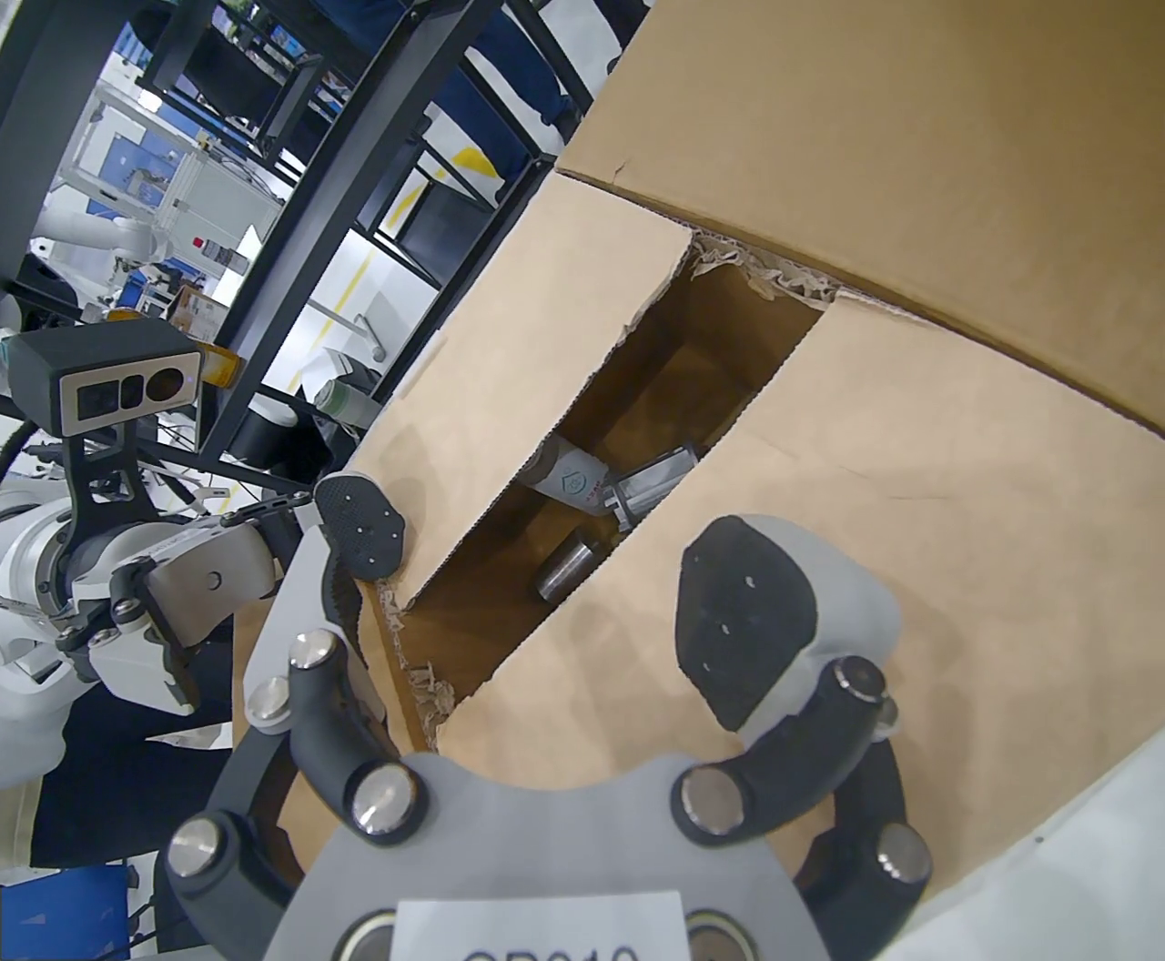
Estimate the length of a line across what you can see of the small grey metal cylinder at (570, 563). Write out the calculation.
Physical size ~ 5.8 cm
Endpoints: (539, 597), (595, 537)
Size in pixels = sqrt((595 - 539)**2 + (597 - 537)**2) = 82 px
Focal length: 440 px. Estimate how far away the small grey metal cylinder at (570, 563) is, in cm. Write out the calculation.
Depth = focal length * physical size / size in pixels = 440 * 5.8 / 82 = 31.1 cm
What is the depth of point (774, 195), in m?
0.143
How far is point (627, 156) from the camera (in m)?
0.197
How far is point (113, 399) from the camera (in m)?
0.172
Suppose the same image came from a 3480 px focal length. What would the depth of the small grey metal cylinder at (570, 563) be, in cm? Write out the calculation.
Depth = focal length * physical size / size in pixels = 3480 * 5.8 / 82 = 246.1 cm
